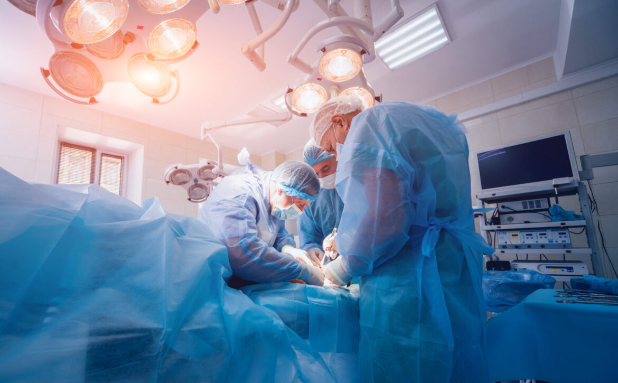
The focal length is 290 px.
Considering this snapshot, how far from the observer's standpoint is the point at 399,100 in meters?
3.82

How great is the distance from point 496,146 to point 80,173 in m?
4.97

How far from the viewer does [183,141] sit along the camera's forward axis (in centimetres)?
439

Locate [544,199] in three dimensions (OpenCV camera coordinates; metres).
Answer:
(1.93, 0.06, 2.38)

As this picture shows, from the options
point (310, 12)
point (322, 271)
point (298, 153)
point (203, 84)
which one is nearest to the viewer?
point (322, 271)

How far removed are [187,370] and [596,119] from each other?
3769 millimetres

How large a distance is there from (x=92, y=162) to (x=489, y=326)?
4.66 metres

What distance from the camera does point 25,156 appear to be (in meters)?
3.01

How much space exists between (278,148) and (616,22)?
167 inches

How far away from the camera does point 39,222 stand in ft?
1.65

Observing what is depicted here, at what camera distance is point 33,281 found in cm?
47

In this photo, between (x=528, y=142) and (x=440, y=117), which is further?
(x=528, y=142)

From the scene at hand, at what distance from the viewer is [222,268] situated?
77cm

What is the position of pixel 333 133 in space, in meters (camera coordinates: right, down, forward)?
(0.12, -0.27, 1.36)

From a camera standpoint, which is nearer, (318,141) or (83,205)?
(83,205)

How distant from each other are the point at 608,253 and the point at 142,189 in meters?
5.03

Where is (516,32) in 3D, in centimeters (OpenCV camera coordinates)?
(194, -148, 271)

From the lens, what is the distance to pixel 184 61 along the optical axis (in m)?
2.87

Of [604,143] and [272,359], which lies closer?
[272,359]

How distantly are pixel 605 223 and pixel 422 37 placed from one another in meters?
2.35

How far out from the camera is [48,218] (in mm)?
513

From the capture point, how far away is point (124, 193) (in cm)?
409

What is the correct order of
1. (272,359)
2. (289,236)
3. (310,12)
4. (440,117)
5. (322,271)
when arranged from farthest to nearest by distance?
1. (310,12)
2. (289,236)
3. (322,271)
4. (440,117)
5. (272,359)
